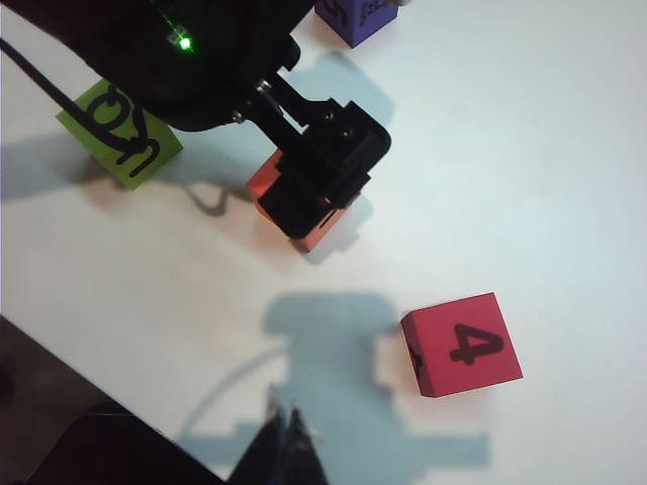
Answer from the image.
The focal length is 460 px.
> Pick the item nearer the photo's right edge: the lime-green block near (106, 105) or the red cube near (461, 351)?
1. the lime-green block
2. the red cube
2
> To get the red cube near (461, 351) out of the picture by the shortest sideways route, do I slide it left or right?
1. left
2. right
2
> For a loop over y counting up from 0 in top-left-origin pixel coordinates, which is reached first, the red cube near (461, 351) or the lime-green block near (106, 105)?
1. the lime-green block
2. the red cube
1
